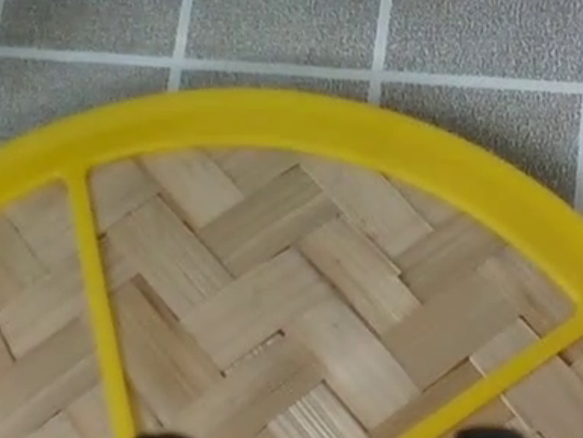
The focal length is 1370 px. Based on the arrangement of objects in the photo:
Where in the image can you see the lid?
[246, 335]

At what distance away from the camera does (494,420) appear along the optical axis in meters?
0.270

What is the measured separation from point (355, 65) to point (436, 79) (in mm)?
20

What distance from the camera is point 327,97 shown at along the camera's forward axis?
1.000 feet

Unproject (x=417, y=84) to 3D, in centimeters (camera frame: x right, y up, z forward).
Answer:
(2.9, 3.1, 31.8)

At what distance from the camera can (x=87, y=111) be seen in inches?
12.39

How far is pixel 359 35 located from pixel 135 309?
0.284ft

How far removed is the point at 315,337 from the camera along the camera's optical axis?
0.281m

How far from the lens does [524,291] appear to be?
282 millimetres

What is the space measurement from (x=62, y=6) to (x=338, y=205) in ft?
0.312

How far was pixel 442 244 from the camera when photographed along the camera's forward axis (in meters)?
0.287

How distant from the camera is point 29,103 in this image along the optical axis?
33.4cm

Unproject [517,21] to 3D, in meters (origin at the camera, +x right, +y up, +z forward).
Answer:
(0.052, 0.046, 0.319)

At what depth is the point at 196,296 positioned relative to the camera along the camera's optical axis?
28.9cm

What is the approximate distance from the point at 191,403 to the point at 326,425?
2.8 cm
